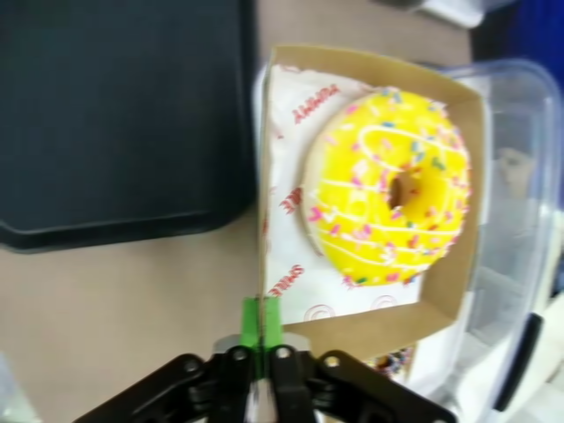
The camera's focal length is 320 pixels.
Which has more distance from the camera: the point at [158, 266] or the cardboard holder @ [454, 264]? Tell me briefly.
That would be the point at [158, 266].
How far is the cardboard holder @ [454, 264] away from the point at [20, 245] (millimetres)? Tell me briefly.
About 330 mm apart.
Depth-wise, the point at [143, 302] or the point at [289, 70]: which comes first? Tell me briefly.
The point at [289, 70].
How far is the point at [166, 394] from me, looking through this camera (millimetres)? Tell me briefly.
Around 77 mm.
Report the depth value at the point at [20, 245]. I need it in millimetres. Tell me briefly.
Approximately 209 mm.
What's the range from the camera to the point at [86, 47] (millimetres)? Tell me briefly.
I'd say 198 mm.
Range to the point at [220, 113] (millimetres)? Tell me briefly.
I'd say 250 mm.
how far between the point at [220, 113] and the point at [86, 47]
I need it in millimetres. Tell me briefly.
About 131 mm, straight-line.
